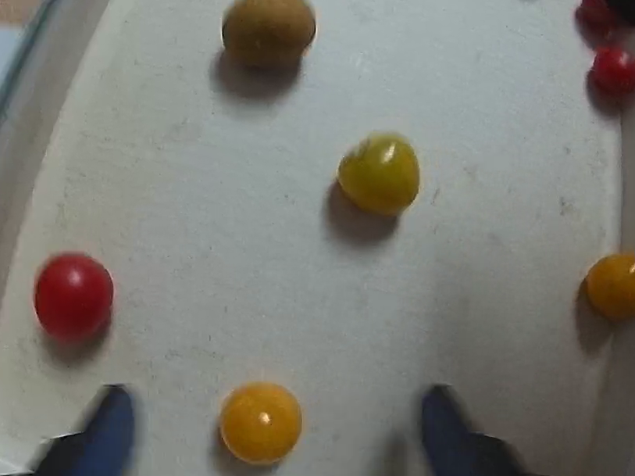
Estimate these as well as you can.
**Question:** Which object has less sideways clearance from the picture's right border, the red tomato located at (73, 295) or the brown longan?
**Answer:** the brown longan

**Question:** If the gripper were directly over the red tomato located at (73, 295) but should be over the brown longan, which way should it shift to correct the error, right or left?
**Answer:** right

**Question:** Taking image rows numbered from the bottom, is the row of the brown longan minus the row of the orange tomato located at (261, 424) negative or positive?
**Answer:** positive

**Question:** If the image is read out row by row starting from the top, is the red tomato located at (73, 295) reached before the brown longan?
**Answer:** no

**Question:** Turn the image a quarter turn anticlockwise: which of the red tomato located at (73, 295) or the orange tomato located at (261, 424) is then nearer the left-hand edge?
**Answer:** the red tomato

